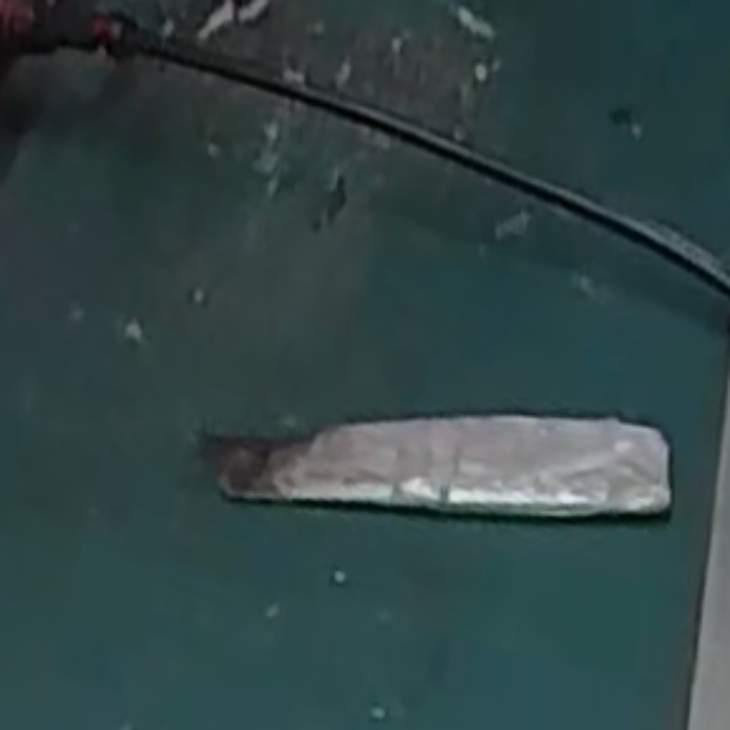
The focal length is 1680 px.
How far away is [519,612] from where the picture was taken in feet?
1.102

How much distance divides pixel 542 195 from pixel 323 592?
0.378ft

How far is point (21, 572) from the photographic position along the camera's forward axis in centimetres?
34.5

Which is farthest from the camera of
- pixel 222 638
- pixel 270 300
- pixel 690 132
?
pixel 690 132

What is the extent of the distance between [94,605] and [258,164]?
0.144 meters

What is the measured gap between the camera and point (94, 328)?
0.397 meters

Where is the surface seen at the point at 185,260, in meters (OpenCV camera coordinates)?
(-0.044, -0.026, 0.412)

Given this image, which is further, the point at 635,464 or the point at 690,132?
the point at 690,132

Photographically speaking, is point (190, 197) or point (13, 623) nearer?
point (13, 623)

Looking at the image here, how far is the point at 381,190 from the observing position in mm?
418

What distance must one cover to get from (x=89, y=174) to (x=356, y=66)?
0.081 meters

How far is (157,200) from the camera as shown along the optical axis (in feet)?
1.411

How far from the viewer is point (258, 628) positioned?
1.090 ft

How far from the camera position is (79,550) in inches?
13.67

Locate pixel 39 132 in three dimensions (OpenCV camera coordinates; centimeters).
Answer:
(-8.7, -6.2, 45.0)

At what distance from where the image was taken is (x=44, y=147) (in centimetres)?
44.7

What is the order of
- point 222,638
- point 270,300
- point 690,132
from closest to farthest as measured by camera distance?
point 222,638 < point 270,300 < point 690,132

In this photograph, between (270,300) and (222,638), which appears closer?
(222,638)

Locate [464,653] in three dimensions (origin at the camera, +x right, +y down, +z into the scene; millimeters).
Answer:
(19, 56, 328)

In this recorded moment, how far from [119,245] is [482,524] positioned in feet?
0.411

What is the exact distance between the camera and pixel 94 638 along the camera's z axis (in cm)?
33.2

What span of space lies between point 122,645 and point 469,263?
136 millimetres
